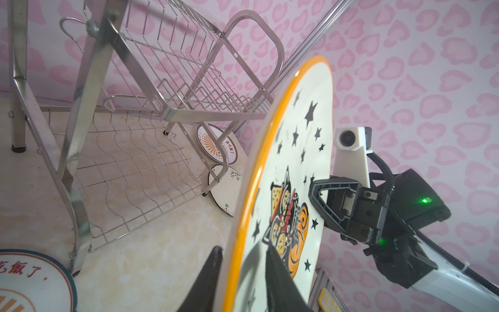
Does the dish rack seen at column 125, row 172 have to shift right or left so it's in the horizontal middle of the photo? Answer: right
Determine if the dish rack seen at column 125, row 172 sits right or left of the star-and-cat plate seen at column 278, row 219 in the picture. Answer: left
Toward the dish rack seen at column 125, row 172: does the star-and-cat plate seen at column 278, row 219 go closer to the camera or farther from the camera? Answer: farther
